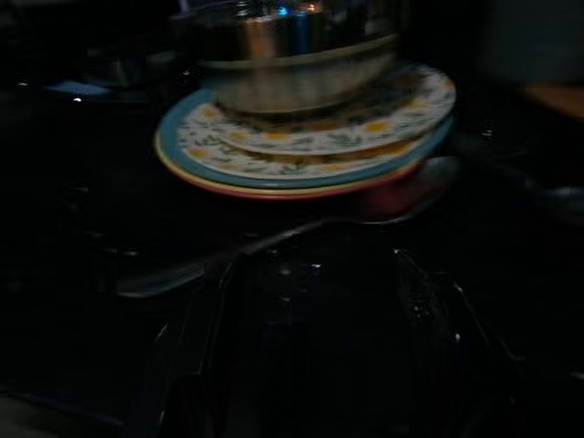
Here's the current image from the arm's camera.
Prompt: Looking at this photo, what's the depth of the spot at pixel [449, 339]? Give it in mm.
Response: Approximately 74mm.

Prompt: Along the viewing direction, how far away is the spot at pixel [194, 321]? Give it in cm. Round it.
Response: Approximately 7cm.

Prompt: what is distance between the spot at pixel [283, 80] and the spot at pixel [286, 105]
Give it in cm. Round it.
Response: Approximately 2cm.

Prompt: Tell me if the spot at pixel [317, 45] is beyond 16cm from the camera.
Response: Yep.

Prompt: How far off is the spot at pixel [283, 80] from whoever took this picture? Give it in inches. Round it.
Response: Approximately 9in.

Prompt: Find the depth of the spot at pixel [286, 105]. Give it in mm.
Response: Approximately 254mm.

